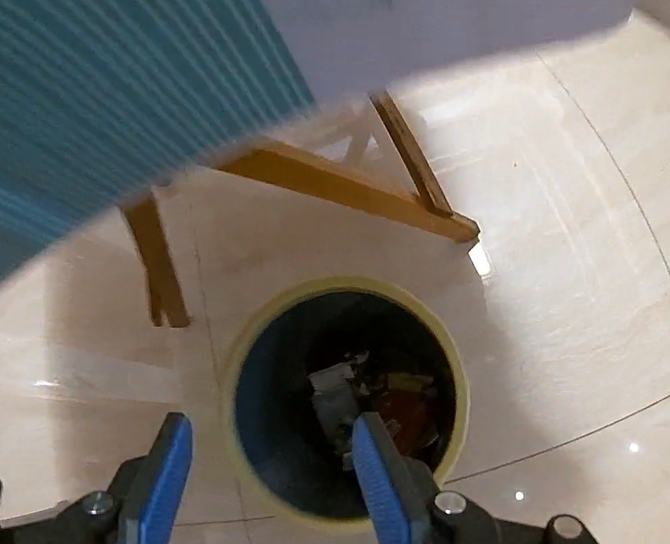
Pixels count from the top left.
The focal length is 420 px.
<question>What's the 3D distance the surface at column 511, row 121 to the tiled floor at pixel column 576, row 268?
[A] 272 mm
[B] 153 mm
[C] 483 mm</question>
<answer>A</answer>
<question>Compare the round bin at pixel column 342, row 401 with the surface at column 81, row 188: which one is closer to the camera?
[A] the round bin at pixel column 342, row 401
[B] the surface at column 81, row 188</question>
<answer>B</answer>
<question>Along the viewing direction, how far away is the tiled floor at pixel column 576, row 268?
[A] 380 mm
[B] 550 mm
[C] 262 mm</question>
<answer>B</answer>
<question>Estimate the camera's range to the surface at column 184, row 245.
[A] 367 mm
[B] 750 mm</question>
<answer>B</answer>
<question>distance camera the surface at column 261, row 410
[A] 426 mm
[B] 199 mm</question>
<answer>A</answer>
